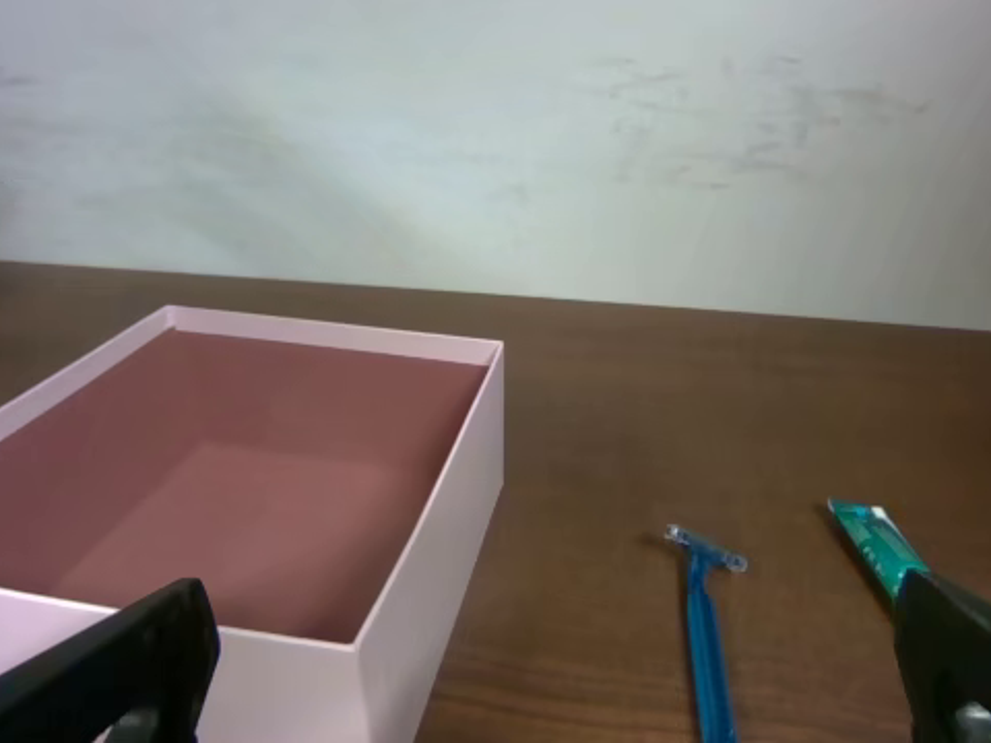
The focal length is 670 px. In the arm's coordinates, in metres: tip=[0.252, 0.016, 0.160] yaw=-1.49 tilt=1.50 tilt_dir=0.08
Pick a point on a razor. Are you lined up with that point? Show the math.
Razor: at (707, 628)
Spot straight below the gripper: below the picture
Offset right in the picture: about 0.082 m
Offset up in the picture: about 0.142 m
Picture right, in the arm's axes = (cos(yaw), sin(yaw)) = (cos(-1.49), sin(-1.49)) = (0.081, -0.997)
Picture up, in the arm's axes = (-sin(yaw), cos(yaw)) = (0.997, 0.081)
Move = offset right * picture right + offset up * picture up = 0.082 * (0.081, -0.997) + 0.142 * (0.997, 0.081) = (0.148, -0.070) m
Target = tip + move = (0.252, 0.016) + (0.148, -0.070) = (0.400, -0.054) m
Distance to move = sqrt(0.148^2 + (-0.070)^2) = 0.164 m
Lined up (within 0.02 m)? 0.164 >= 0.02, so no
